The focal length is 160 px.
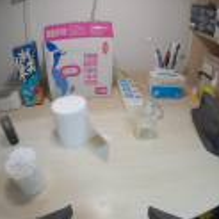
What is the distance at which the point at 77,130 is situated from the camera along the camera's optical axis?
351mm

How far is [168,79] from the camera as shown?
1.798ft

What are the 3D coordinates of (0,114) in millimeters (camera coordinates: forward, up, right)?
(493, -1, -414)

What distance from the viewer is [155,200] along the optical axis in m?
0.263

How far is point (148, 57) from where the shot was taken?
682 mm

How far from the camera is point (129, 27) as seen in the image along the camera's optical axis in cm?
59.2

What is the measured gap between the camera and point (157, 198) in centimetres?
26.6

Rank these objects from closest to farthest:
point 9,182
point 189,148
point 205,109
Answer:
point 9,182 → point 189,148 → point 205,109

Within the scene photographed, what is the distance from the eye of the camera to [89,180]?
300 mm

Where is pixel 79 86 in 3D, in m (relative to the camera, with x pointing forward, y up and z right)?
(0.537, 0.084, -0.105)

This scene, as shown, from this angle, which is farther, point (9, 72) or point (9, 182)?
point (9, 72)

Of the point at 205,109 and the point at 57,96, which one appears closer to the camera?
the point at 205,109

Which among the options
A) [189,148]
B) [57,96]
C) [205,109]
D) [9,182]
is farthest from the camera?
[57,96]

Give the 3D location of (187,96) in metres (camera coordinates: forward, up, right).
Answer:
(0.636, 0.068, 0.348)

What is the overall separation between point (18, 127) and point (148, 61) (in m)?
0.602

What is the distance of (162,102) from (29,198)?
53.7 cm

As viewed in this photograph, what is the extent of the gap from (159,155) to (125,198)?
14.6cm

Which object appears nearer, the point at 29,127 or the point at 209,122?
the point at 209,122

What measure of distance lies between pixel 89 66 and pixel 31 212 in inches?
17.64

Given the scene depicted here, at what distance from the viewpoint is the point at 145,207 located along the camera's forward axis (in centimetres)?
25.2

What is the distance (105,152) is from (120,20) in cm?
52.3

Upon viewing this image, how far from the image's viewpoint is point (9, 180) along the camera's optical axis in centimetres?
27.9

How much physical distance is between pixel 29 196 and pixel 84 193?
121 millimetres
